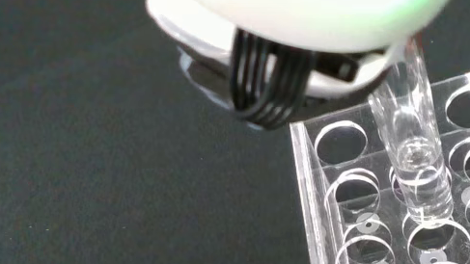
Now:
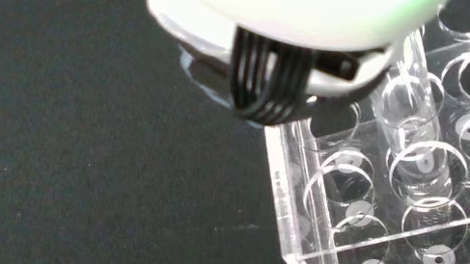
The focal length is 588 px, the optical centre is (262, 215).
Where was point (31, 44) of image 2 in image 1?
[71, 117]
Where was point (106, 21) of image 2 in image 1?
[140, 97]
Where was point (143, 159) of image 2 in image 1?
[173, 222]
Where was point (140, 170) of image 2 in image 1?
[170, 231]
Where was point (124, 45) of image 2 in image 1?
[155, 119]
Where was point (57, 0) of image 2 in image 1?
[95, 77]
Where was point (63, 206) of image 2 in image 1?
out of view
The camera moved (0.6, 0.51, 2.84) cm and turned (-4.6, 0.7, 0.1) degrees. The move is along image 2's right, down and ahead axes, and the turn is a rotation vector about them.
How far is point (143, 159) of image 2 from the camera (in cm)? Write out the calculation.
Same point in image 1: (173, 222)
Lens distortion: small
Without the rotation = (173, 222) rotated by (4.6, -0.7, -0.1) degrees = (165, 175)
Disparity in x = 165 - 143 = 22 px
Pixels from centre = 165 - 262 = -97 px
Depth = (focal length · move right - pixels from centre · move ahead) / disparity = (588 · 0.6 - (-97) · 2.84) / 22 = (352.8 - (-275.48)) / 22 = 628.28 / 22 = 28.6 cm
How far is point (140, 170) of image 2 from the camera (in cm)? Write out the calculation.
Same point in image 1: (170, 231)
Lens distortion: small
Without the rotation = (170, 231) rotated by (4.6, -0.7, -0.1) degrees = (163, 184)
Disparity in x = 163 - 140 = 23 px
Pixels from centre = 163 - 262 = -99 px
Depth = (focal length · move right - pixels from centre · move ahead) / disparity = (588 · 0.6 - (-99) · 2.84) / 23 = (352.8 - (-281.16)) / 23 = 633.96 / 23 = 27.6 cm
